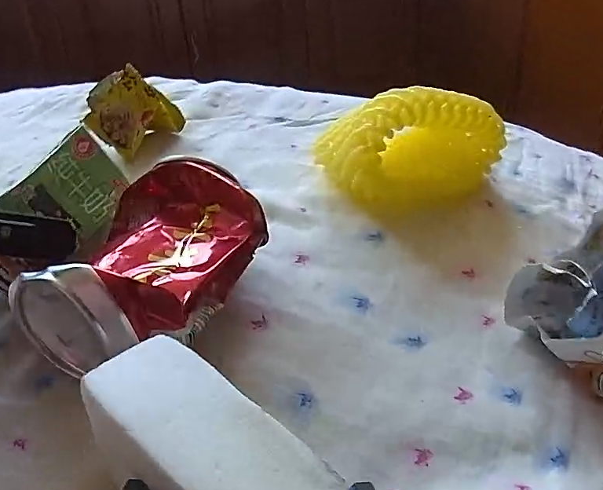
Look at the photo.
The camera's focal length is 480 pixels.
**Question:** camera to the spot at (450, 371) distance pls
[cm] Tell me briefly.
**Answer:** 16.3 cm.

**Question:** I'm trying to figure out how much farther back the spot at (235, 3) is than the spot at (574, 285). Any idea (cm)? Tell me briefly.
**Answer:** Something like 108.1 cm.

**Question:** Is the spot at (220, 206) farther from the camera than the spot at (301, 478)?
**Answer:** Yes.

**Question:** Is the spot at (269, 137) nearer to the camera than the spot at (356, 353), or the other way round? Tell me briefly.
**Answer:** The spot at (356, 353) is the nearer one.

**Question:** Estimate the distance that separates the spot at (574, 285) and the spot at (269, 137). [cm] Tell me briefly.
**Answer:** It comes to 21.7 cm.

